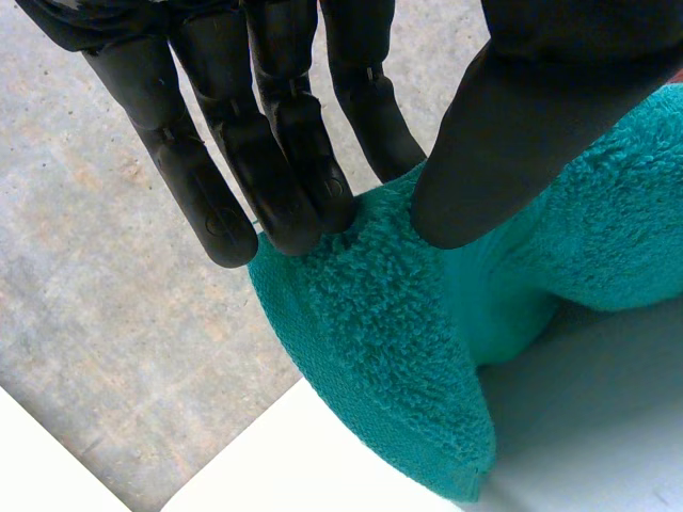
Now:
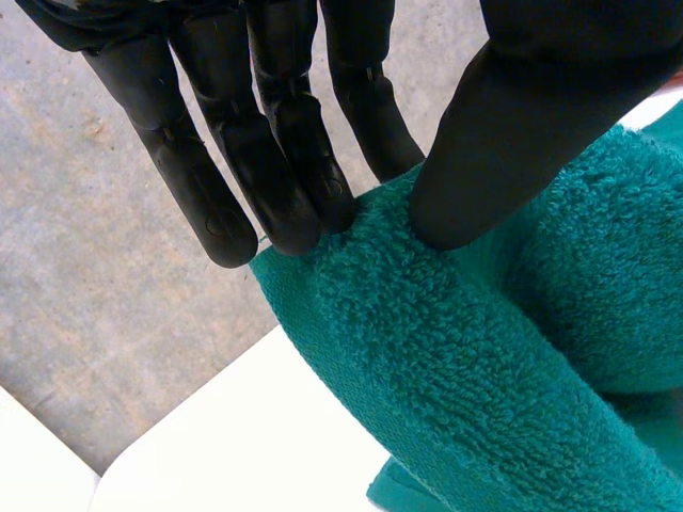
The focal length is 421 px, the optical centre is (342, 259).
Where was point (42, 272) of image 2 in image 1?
[86, 315]
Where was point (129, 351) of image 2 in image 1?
[173, 392]
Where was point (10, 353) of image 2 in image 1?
[57, 399]
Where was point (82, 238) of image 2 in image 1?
[124, 279]
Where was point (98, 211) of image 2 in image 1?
[138, 251]
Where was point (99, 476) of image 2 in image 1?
out of view
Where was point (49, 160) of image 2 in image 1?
[91, 204]
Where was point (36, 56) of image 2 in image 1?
[78, 106]
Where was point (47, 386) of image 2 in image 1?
[94, 431]
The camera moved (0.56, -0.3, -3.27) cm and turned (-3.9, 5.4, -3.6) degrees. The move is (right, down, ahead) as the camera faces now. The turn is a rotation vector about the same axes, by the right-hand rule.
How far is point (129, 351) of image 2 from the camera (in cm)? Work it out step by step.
In image 1: (173, 392)
Lens distortion: small
Without the rotation = (173, 392) rotated by (3.9, -5.4, 3.6) degrees = (121, 354)
Shift in x = 121 - 129 = -8 px, too small to triangulate
Estimated depth: about 64.5 cm
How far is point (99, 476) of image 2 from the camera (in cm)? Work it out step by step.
In image 1: out of view, so can't triangulate
Estimated depth: about 62.9 cm
